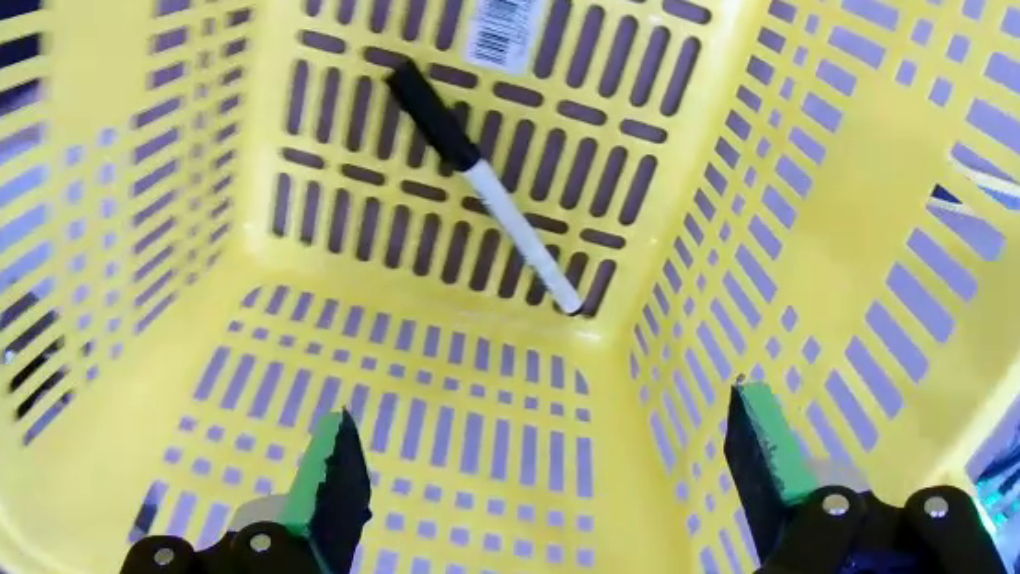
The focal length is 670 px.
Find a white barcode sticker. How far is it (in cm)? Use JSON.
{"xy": [507, 17], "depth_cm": 25.4}
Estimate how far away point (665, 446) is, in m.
0.250
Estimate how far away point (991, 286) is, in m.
0.119
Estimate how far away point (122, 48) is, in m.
0.166
